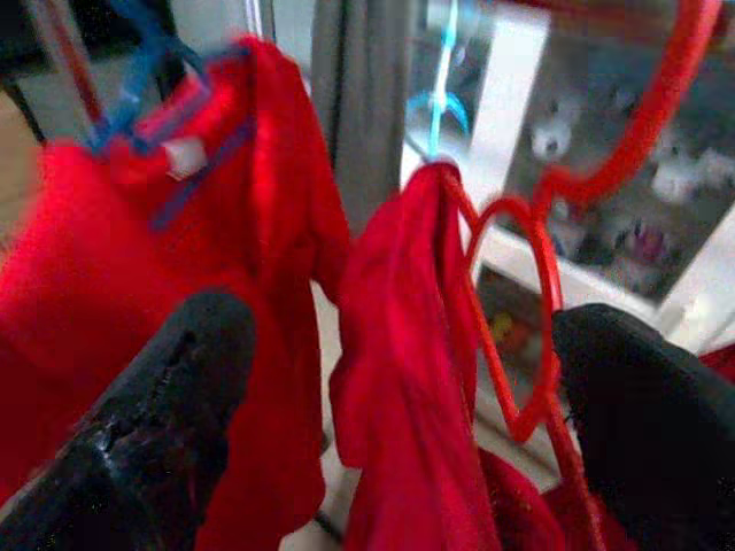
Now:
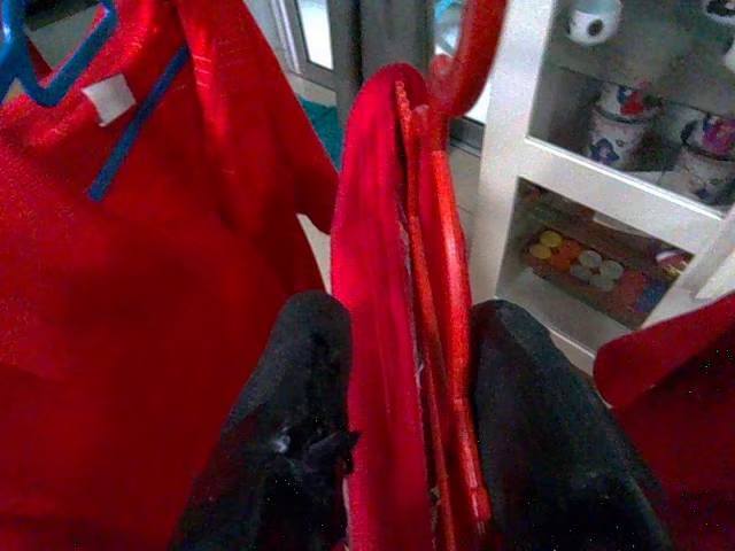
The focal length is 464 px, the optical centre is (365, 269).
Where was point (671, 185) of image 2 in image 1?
[611, 278]
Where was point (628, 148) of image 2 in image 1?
[573, 246]
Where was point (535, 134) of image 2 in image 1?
[498, 227]
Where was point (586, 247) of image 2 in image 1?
[537, 329]
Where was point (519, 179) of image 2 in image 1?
[481, 265]
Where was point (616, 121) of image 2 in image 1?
[564, 223]
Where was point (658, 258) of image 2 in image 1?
hidden
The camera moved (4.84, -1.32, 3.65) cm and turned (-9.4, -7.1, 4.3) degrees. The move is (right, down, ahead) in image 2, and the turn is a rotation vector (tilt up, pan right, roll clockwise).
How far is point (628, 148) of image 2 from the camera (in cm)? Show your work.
In image 1: (573, 246)
Lens distortion: small
With the camera's turn undone = (573, 246) rotated by (9.4, 7.1, -4.3) degrees = (648, 145)
Parallax in x = 648 − 628 = 20 px
Pixels from centre = 648 − 365 = 283 px
Depth = (focal length × move right − pixels from centre × move ahead) / parallax = (464 × 4.84 − 283 × 3.65) / 20 = (2245.76 − 1032.95) / 20 = 1212.81 / 20 = 60.6 cm
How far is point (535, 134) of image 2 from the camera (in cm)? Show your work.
In image 1: (498, 227)
Lens distortion: small
With the camera's turn undone = (498, 227) rotated by (9.4, 7.1, -4.3) degrees = (561, 132)
Parallax in x = 561 − 535 = 26 px
Pixels from centre = 561 − 365 = 196 px
Depth = (focal length × move right − pixels from centre × move ahead) / parallax = (464 × 4.84 − 196 × 3.65) / 26 = (2245.76 − 715.4) / 26 = 1530.36 / 26 = 58.9 cm
